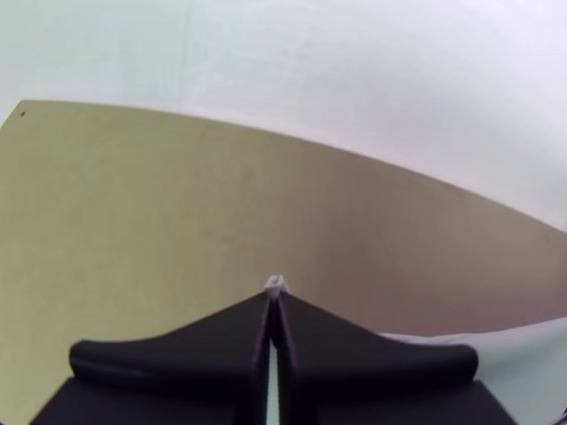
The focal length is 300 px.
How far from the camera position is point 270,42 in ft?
0.817

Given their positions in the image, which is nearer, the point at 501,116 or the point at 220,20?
the point at 220,20

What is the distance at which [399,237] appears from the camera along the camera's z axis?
0.294 m

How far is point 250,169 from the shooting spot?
11.07 inches

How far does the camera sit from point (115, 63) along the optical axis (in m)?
0.249

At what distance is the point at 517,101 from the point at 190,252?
0.419m

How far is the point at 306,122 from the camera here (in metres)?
0.332

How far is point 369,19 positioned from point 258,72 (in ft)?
0.399

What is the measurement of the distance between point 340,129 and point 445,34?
168mm

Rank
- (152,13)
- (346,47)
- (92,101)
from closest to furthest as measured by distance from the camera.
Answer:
1. (152,13)
2. (346,47)
3. (92,101)

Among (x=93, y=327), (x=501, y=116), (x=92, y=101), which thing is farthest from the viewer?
(x=501, y=116)

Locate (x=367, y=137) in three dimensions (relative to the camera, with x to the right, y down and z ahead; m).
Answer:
(0.103, -0.092, 0.348)

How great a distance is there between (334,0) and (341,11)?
13 mm

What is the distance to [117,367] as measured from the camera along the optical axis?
3.5 cm

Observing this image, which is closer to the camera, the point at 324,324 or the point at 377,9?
the point at 324,324

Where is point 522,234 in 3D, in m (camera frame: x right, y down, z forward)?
(0.409, 0.034, 0.388)

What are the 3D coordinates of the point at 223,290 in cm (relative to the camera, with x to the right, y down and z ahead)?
(-4.5, 5.8, 21.5)

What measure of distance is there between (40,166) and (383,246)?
34.7 cm

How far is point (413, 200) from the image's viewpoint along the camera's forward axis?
329mm

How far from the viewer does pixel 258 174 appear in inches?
11.05

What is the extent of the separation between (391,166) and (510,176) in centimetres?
25.6

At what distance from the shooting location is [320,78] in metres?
0.284

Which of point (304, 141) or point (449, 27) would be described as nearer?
point (449, 27)
